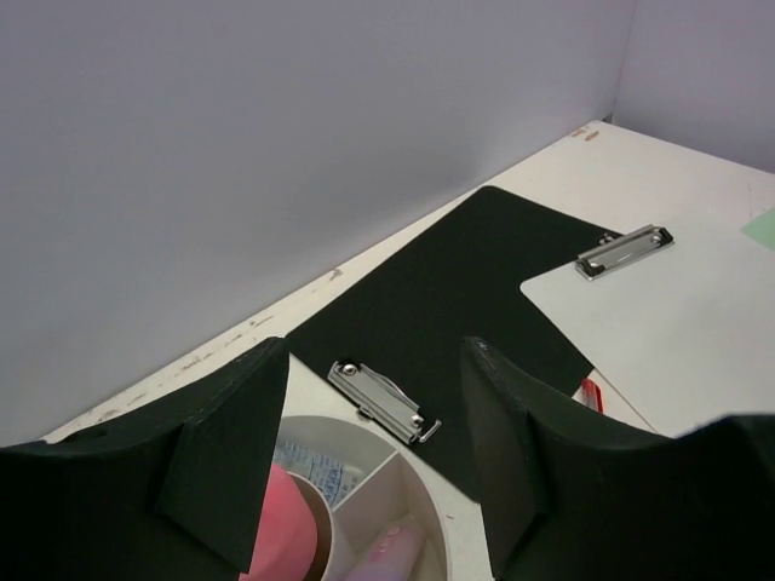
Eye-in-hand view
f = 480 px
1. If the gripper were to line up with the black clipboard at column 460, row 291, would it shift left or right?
Right
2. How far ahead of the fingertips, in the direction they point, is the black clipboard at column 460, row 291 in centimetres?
~19.7 cm
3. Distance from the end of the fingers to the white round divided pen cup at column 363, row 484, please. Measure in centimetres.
~9.2 cm
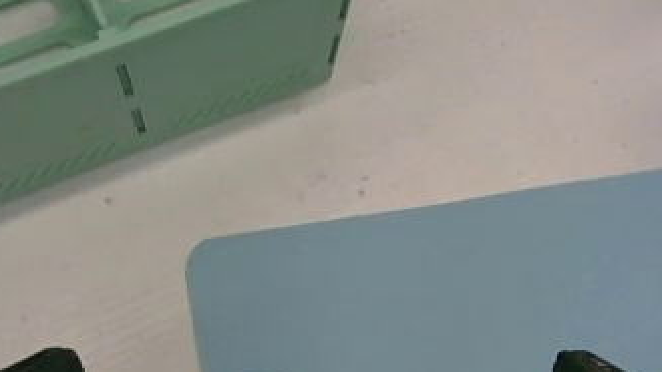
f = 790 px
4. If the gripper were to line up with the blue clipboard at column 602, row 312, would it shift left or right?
Right
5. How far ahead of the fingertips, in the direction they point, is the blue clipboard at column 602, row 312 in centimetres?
~11.6 cm
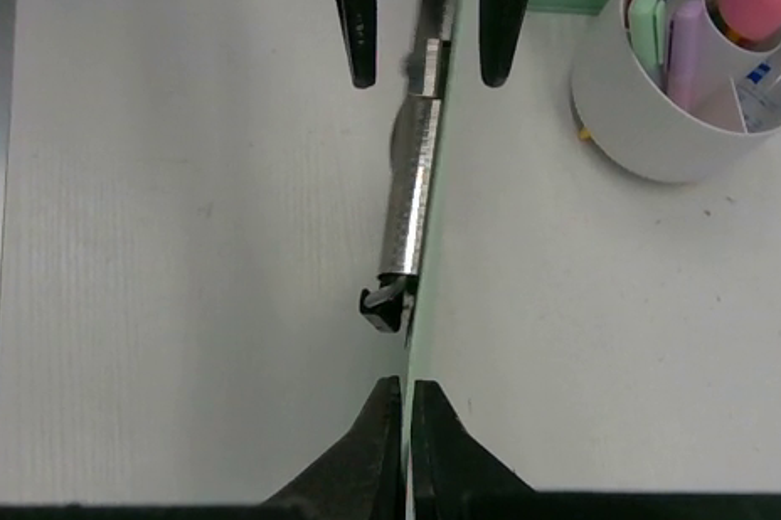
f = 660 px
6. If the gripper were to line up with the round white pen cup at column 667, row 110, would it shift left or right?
Right
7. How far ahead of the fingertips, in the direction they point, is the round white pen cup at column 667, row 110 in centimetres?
~28.3 cm
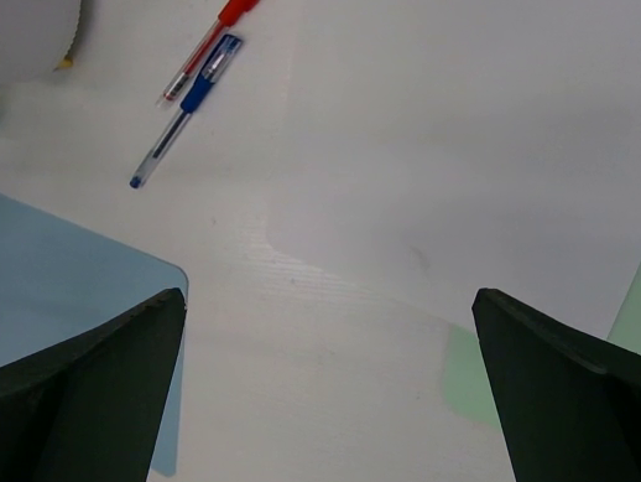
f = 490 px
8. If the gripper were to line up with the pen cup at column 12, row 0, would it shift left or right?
Left
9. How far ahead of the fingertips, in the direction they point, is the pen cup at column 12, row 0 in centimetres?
~23.2 cm
